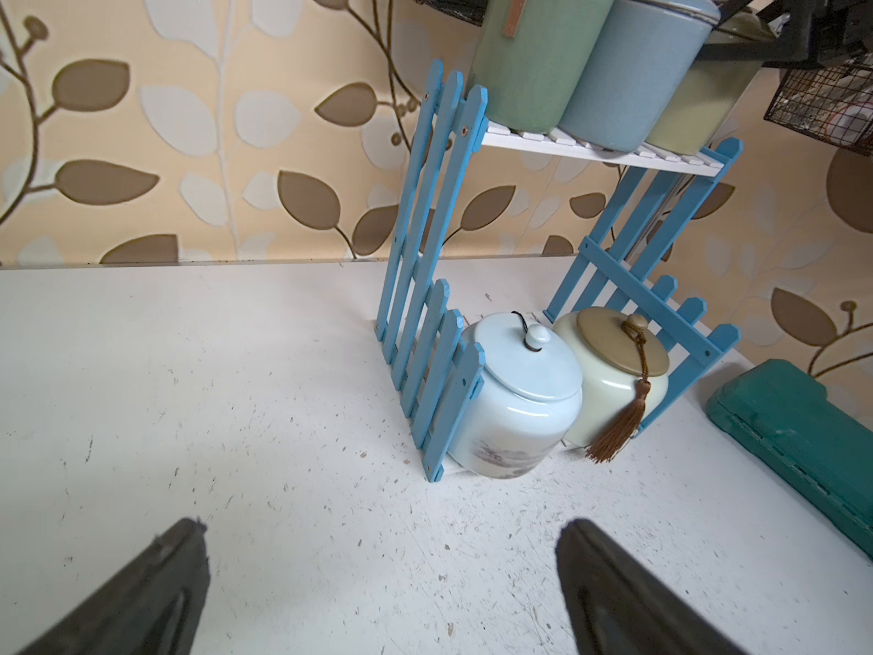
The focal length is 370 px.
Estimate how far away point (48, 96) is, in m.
0.387
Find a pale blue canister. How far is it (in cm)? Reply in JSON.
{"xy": [652, 35], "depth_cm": 25.0}
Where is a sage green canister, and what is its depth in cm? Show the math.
Pixel: (539, 35)
Opposite edges: (481, 32), (581, 71)
Size in pixels = sqrt((581 - 481)^2 + (71 - 32)^2) = 107 px
Physical size: about 7.3 cm
Depth = focal length * physical size / size in pixels = 370 * 7.3 / 107 = 25.2 cm
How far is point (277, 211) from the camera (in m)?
0.549
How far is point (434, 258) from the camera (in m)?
0.328
